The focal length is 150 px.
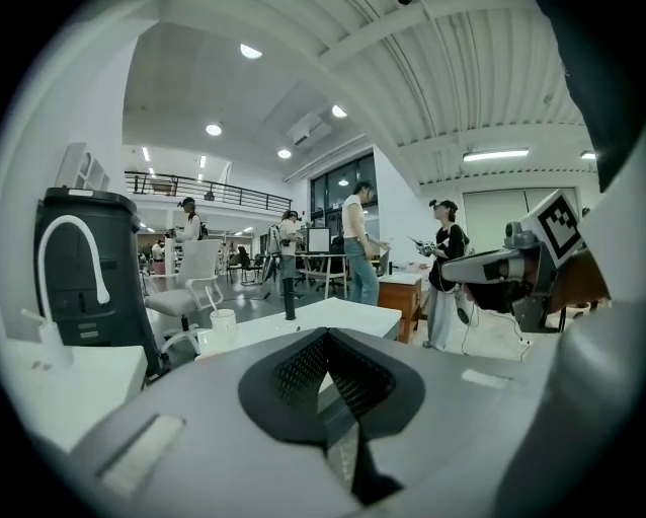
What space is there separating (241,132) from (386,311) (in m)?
6.489

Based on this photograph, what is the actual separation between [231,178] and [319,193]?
3.665m

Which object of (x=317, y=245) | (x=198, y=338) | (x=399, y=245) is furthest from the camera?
(x=399, y=245)

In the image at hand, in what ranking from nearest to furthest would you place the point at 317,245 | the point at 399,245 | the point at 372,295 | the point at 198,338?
1. the point at 198,338
2. the point at 372,295
3. the point at 317,245
4. the point at 399,245

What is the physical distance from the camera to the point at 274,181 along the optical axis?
636.8 cm

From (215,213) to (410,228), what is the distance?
20.726ft

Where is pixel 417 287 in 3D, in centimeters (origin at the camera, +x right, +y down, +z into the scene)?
(105.1, 31.8, 152.5)

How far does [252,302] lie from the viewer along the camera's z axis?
218.9 cm

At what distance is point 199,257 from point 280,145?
588.6 centimetres

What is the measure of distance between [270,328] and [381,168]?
197.25 inches

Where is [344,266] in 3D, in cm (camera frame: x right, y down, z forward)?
(34.6, 11.3, 241.0)

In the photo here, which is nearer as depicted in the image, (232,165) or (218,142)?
(218,142)

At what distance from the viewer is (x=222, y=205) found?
4.774m

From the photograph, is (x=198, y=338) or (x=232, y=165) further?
(x=232, y=165)

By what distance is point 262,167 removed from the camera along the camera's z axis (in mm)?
5590

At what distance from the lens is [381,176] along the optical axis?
160.19 inches

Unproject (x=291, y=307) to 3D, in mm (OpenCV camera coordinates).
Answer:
(-128, 195, 592)

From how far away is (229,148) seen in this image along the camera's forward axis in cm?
439.3

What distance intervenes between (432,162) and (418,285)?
2.515 metres

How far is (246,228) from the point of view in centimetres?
567.5

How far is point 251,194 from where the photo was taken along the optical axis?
561.9 centimetres

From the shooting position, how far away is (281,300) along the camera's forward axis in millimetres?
2350

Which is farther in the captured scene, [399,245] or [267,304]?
[399,245]
